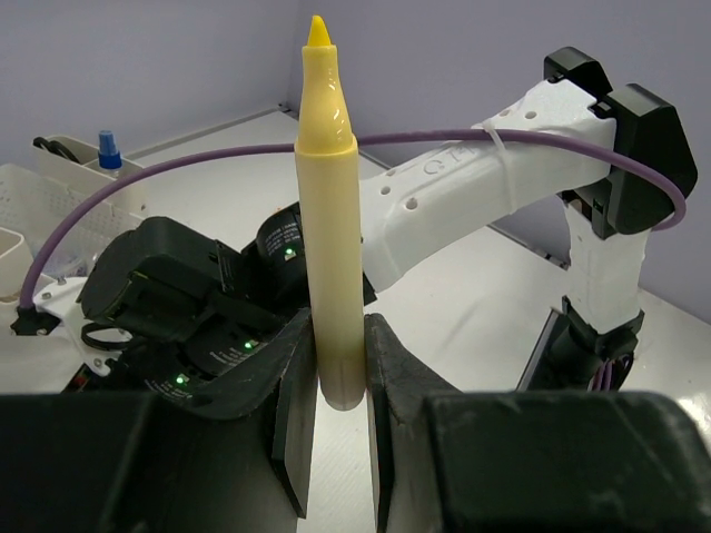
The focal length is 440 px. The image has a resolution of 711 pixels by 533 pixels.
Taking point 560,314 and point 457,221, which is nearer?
point 457,221

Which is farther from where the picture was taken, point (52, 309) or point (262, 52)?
point (262, 52)

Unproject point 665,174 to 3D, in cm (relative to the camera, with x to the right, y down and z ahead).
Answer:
(20.5, -6.1, 28.3)

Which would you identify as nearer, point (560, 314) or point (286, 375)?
point (286, 375)

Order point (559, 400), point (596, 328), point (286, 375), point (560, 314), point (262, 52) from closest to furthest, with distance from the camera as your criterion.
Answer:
1. point (559, 400)
2. point (286, 375)
3. point (596, 328)
4. point (560, 314)
5. point (262, 52)

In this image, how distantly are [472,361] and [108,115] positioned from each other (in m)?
0.681

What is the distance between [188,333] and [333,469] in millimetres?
252

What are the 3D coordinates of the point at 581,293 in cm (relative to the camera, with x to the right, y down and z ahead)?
(24.2, 2.9, 46.2)

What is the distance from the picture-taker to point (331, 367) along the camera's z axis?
12.8 centimetres

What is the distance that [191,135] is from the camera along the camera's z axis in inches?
33.56

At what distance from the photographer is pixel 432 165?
0.925 ft

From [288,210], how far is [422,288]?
39.8 centimetres

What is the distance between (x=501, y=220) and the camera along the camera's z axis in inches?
34.50

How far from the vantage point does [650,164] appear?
0.272 meters

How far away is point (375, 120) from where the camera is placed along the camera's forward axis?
36.75 inches

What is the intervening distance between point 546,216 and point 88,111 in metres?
0.802

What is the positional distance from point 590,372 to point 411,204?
1.436 feet

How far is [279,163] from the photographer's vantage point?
827 mm

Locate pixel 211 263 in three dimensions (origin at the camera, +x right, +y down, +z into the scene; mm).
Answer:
(-87, -2, 263)

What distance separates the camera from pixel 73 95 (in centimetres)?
64.5

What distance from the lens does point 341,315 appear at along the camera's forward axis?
0.116m

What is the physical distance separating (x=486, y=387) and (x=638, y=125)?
38.8 cm

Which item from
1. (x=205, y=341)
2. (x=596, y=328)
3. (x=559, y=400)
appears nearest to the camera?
(x=559, y=400)
